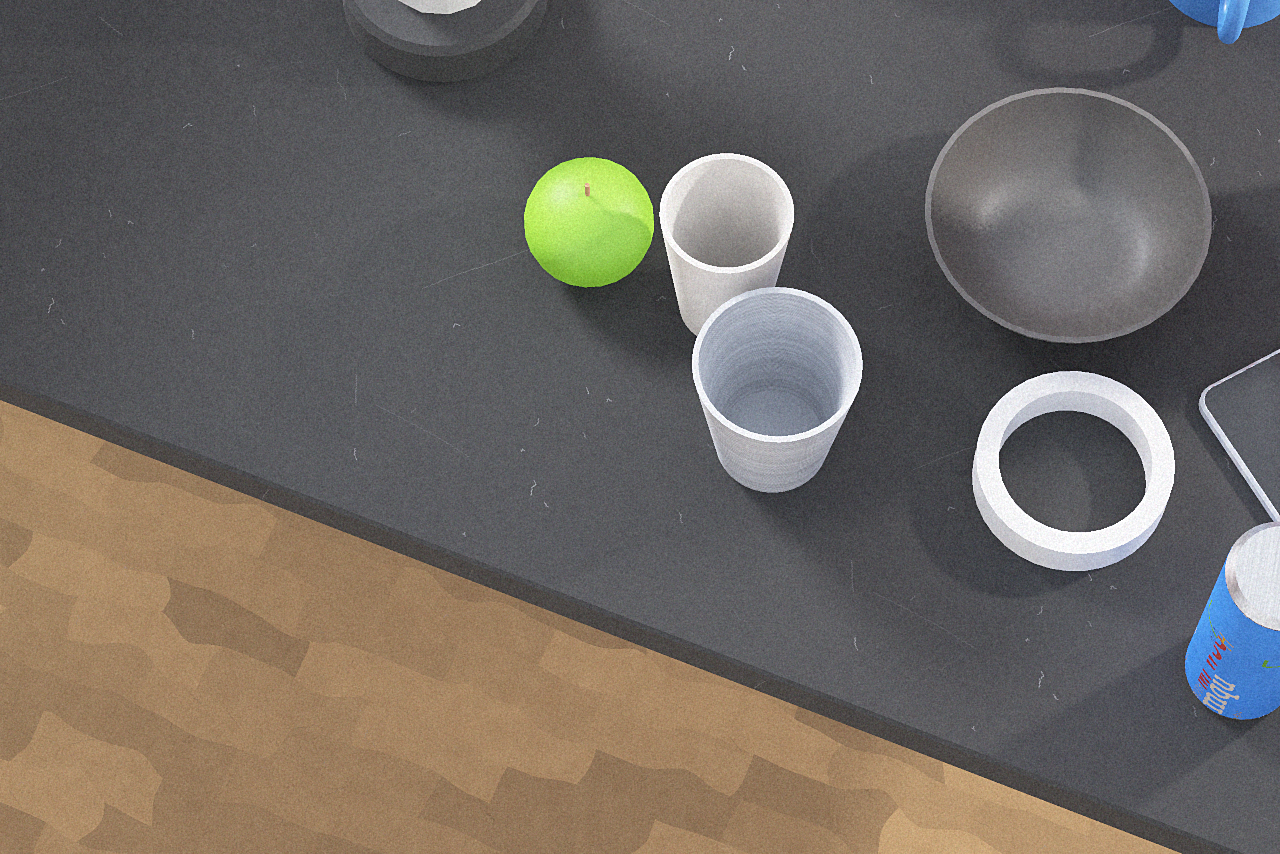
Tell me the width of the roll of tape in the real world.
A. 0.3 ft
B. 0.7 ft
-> A
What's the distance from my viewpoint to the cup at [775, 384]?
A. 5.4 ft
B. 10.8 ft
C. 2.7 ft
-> A
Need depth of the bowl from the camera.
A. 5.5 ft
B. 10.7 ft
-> A
